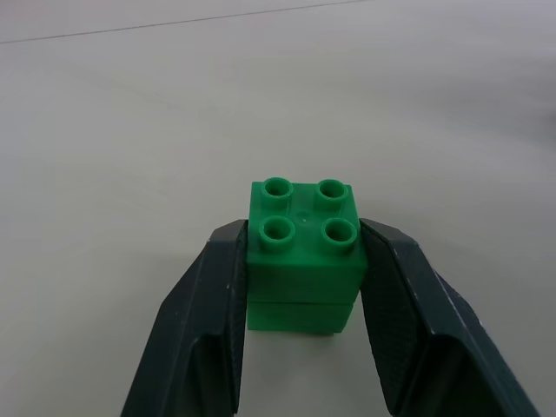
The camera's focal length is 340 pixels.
[request] Any idea how far the green cube located at (302, 251) is from the spot at pixel (321, 352) (inches)? Use a full sentence.
[reply] The actual distance between the green cube located at (302, 251) and the spot at pixel (321, 352) is close to 1.4 inches.
[request] Is the gap between the camera and the green cube located at (302, 251) smaller than 2 inches? True or false?
[reply] false
[request] Looking at this photo, what's the depth of the spot at pixel (290, 270) (inches)? Use a full sentence.
[reply] Along the camera's viewing axis, the spot at pixel (290, 270) is 3.4 inches out.
[request] What is the direct line distance between the spot at pixel (274, 234) and the spot at pixel (290, 270) (inches)? Use a full sentence.
[reply] The real-world distance between the spot at pixel (274, 234) and the spot at pixel (290, 270) is approximately 0.4 inches.
[request] How far is it from the spot at pixel (413, 267) over to the spot at pixel (351, 272) (inches)? Use a full sentence.
[reply] Measured point to point, the spot at pixel (413, 267) and the spot at pixel (351, 272) are 0.8 inches apart.
[request] Need depth of the spot at pixel (351, 272) from the camera. I need it in inches. Use a full sentence.
[reply] In camera coordinates, the spot at pixel (351, 272) has a depth of 3.4 inches.
[request] Does the camera see the spot at pixel (321, 352) from a shorter distance than the spot at pixel (413, 267)? True or false?
[reply] false
